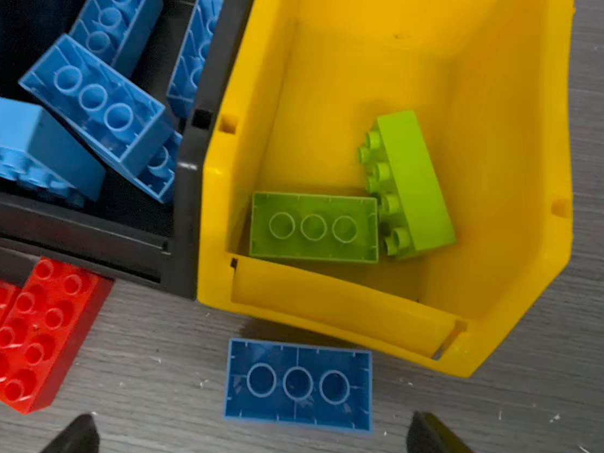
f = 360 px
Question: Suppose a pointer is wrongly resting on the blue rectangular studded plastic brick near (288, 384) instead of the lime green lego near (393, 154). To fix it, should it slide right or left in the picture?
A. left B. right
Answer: B

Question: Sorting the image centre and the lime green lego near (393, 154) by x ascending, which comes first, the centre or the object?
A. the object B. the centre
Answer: B

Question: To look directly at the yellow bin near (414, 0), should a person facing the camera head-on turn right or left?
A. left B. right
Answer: A

